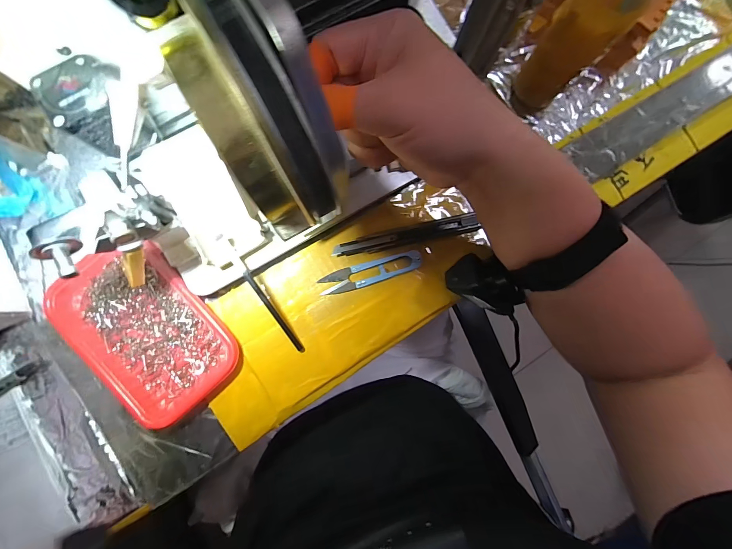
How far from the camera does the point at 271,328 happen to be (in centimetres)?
30.8

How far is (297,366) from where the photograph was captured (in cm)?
30.7

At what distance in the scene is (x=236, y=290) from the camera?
311 mm

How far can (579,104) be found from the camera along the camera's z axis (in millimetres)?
360

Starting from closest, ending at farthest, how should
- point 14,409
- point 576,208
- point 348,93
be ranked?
point 348,93
point 576,208
point 14,409

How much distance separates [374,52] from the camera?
174mm

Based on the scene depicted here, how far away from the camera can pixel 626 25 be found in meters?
0.248

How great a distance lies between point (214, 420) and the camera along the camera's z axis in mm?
303

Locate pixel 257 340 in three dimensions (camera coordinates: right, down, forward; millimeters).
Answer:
(-104, 63, 306)

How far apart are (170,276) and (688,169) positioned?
1.006 metres

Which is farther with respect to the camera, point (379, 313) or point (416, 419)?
point (416, 419)

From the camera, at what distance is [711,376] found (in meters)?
0.228

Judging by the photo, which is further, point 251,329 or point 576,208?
point 251,329

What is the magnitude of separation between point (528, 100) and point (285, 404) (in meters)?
0.407

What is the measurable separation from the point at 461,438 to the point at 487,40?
0.371 meters

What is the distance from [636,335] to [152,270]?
41.5cm

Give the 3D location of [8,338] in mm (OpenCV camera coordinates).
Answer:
(-337, 60, 300)

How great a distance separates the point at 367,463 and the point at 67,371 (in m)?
0.305

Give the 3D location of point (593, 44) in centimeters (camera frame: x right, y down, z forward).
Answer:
(19.2, -19.4, 26.8)

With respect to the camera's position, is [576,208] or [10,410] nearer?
[576,208]

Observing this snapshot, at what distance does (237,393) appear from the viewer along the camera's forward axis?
0.307 meters

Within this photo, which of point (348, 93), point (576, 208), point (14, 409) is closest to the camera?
point (348, 93)

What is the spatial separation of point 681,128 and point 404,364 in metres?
0.391
